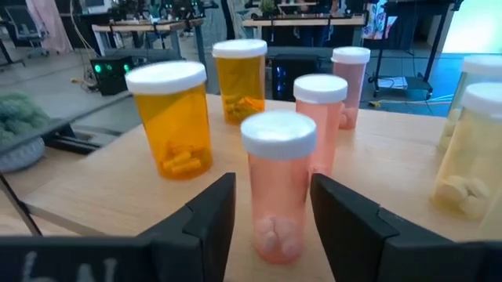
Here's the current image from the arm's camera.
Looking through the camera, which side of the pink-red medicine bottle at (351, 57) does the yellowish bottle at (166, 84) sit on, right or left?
left
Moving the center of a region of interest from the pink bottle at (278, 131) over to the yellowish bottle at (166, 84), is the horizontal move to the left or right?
left
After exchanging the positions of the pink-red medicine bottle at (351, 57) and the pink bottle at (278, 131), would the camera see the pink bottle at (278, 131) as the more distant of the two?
yes
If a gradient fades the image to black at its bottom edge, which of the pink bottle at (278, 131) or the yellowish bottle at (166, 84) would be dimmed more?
the pink bottle
